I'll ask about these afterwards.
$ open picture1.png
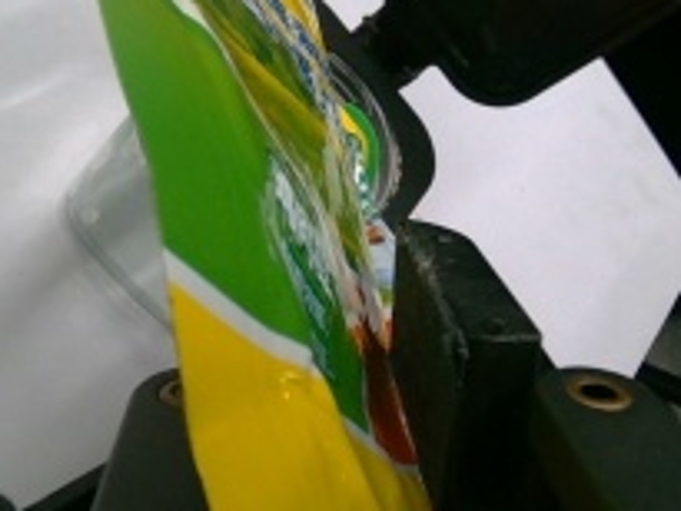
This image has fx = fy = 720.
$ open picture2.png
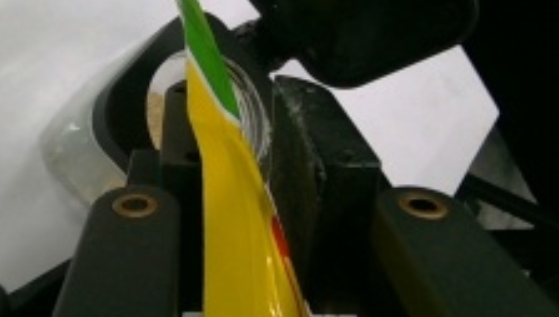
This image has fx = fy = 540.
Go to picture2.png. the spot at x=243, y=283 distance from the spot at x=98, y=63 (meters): 0.224
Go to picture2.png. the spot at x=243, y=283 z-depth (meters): 0.076
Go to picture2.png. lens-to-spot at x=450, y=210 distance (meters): 0.079
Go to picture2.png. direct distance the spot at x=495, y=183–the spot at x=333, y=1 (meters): 1.451
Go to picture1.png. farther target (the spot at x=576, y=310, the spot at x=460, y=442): spot at x=576, y=310
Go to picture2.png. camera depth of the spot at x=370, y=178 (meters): 0.082
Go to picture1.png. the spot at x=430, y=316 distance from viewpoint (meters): 0.090
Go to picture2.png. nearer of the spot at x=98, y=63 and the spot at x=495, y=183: spot at x=98, y=63
